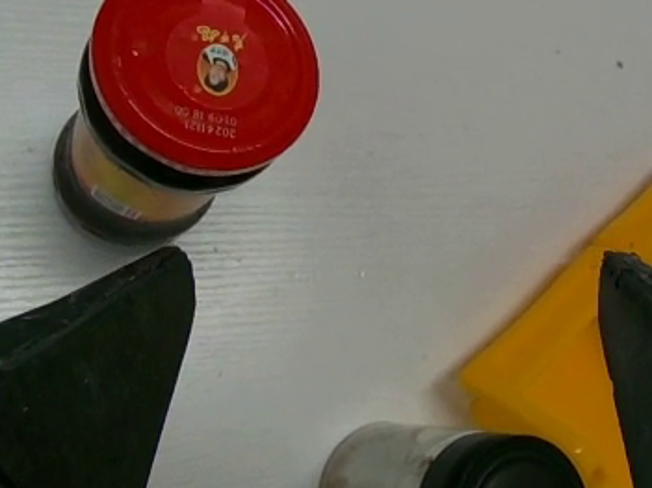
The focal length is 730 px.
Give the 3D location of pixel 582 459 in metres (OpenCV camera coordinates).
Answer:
(0.110, 0.092, 0.308)

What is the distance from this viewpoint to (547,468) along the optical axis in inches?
10.19

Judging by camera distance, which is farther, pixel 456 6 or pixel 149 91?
pixel 456 6

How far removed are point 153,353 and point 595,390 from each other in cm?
33.6

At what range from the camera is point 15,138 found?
1.036 feet

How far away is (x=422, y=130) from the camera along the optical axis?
39.7cm

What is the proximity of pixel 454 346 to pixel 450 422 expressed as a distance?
38 millimetres

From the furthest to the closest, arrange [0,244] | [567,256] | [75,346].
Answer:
[567,256], [0,244], [75,346]

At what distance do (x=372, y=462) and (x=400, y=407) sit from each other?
0.06 m

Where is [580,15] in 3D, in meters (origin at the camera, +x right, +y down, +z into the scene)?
(0.172, -0.154, 0.466)

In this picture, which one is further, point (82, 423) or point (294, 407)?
point (294, 407)

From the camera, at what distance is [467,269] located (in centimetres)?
39.2

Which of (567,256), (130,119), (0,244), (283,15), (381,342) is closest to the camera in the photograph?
(130,119)

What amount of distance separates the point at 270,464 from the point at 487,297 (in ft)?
0.47

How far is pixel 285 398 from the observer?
342 millimetres

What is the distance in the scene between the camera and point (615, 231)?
1.332ft

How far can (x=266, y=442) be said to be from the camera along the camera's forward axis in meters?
0.33

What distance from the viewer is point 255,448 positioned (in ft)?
1.09

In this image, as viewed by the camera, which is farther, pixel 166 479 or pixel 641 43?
pixel 641 43

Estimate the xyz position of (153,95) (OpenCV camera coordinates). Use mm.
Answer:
(-46, -41, 202)

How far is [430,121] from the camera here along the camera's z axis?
401 mm

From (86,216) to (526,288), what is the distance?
0.772ft

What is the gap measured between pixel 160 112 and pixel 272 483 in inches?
7.56
